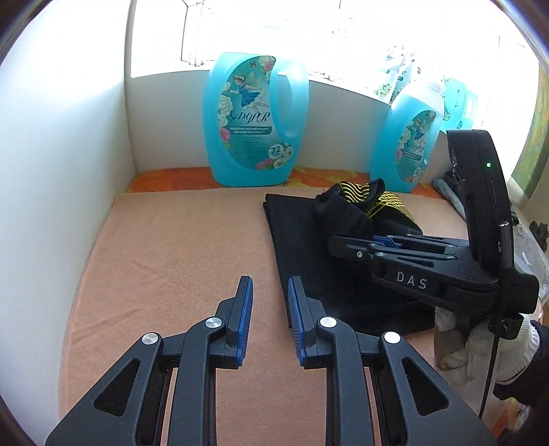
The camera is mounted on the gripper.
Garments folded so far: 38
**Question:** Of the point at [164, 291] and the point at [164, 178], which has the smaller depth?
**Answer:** point at [164, 291]

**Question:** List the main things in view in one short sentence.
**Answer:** There are turquoise bottles, dark fabric, a yellow and black patterned item, a peach-coloured surface, black gripper fingers and another black robot arm.

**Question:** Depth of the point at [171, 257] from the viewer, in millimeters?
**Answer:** 224

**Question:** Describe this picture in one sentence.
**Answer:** A black robot gripper reaches over a peach-coloured surface where dark fabric is laid out, with turquoise plastic bottles standing behind it and another black robot arm at the right.

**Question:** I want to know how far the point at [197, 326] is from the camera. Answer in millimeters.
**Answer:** 74

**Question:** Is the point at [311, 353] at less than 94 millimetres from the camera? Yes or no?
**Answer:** yes

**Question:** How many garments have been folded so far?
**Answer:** 38 garments

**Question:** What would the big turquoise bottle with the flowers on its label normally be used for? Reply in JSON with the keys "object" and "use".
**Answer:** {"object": "turquoise plastic bottle with a flowered label", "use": "holding and pouring a liquid laundry product"}

